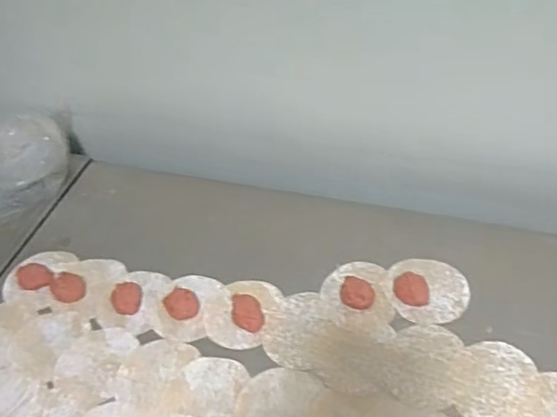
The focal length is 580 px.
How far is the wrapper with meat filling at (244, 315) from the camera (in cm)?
62.1
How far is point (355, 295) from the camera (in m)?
0.611
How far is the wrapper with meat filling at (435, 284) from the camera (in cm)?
61.2
